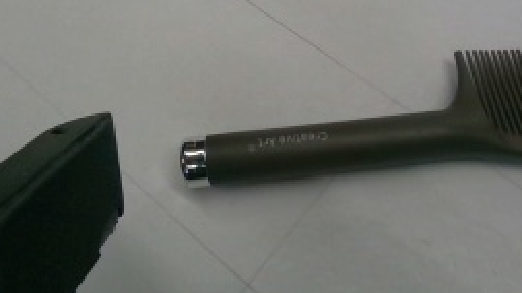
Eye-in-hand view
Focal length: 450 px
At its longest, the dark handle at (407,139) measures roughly 11 cm.
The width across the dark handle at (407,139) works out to 2 cm.
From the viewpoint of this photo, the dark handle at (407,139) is 17 cm away.
